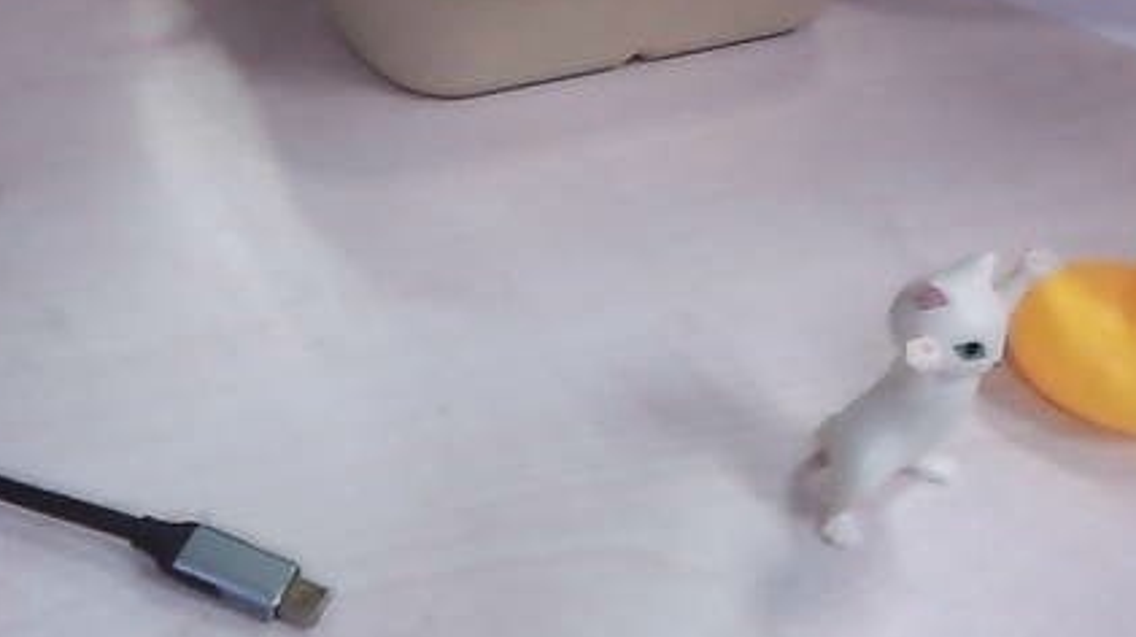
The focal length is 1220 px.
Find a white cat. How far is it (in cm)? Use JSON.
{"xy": [948, 317], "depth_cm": 21.0}
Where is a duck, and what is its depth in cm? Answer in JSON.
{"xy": [1134, 346], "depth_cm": 24.8}
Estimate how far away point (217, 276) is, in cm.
28.3
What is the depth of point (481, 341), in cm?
27.2
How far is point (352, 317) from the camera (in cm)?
27.6
